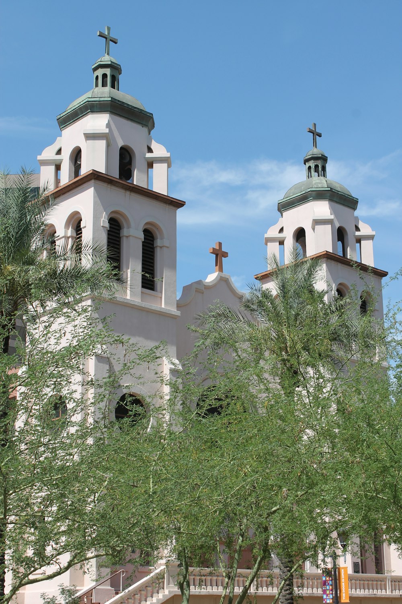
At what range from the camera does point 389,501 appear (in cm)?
1402

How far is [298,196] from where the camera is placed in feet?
111

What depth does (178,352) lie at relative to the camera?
27141 mm

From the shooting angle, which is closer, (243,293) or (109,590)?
(109,590)

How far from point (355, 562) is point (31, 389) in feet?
66.1

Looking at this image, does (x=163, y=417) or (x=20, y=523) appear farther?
(x=163, y=417)

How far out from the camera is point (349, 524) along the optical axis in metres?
14.2

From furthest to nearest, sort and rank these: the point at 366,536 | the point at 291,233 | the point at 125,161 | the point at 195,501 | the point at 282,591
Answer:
1. the point at 291,233
2. the point at 125,161
3. the point at 282,591
4. the point at 366,536
5. the point at 195,501

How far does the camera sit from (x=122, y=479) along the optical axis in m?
11.9

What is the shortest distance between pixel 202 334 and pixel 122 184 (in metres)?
6.38

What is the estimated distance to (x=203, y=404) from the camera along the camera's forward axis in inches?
601

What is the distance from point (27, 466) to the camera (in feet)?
34.9

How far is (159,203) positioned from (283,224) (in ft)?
27.5

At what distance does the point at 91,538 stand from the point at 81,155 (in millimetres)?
18340

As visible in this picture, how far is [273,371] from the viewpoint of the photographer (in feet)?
58.9

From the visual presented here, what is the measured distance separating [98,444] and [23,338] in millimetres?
15793

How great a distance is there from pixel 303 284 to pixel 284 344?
314cm

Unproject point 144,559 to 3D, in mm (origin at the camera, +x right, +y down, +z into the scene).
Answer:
(-857, 3880, 12547)

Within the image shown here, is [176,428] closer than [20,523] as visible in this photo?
No

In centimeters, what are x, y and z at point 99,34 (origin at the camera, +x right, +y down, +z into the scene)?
(-355, -933, 2903)

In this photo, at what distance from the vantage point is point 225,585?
49.7 feet

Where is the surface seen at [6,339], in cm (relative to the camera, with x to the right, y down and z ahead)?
(-380, 73, 1627)

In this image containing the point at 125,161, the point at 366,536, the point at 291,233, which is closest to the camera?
the point at 366,536
